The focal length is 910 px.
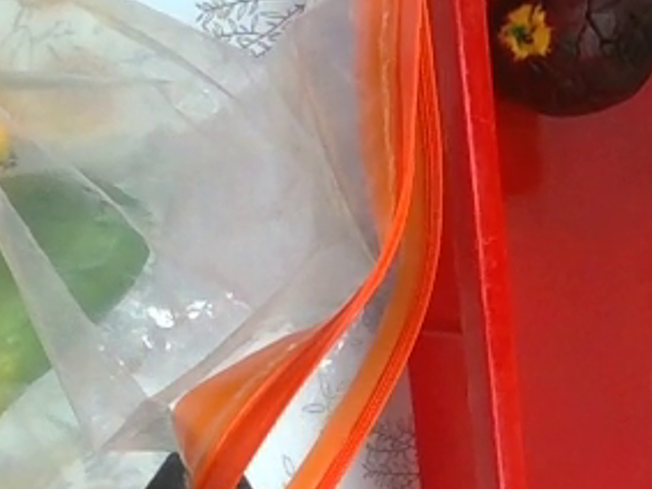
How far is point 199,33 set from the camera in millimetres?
349

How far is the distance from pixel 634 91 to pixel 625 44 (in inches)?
0.98

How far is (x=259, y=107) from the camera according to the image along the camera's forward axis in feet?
1.16

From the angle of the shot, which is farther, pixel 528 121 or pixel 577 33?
pixel 528 121

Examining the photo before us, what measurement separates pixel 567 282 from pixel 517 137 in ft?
0.24

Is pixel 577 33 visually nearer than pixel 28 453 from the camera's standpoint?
No

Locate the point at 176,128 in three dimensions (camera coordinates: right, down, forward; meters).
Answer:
(-0.055, -0.042, 0.337)

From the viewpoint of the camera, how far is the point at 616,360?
46.0cm

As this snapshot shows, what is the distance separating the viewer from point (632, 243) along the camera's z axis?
0.46m

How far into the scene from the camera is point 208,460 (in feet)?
0.40

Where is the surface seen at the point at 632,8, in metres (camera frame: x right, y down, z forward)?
(0.115, -0.088, 0.375)

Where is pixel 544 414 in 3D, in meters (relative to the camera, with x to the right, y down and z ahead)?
(0.103, 0.081, 0.436)

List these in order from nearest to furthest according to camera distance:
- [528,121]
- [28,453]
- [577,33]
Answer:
[28,453] → [577,33] → [528,121]

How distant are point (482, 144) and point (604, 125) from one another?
0.505 feet

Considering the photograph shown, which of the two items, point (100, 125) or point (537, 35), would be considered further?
point (537, 35)

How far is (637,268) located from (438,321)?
0.15 m

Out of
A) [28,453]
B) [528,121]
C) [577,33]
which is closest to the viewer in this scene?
[28,453]

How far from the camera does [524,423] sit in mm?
430

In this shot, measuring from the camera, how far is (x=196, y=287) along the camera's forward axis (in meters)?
0.34

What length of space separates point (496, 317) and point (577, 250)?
13.5 cm

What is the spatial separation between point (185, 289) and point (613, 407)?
0.788 feet

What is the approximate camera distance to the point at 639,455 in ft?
1.54

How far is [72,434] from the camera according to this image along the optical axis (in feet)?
1.04
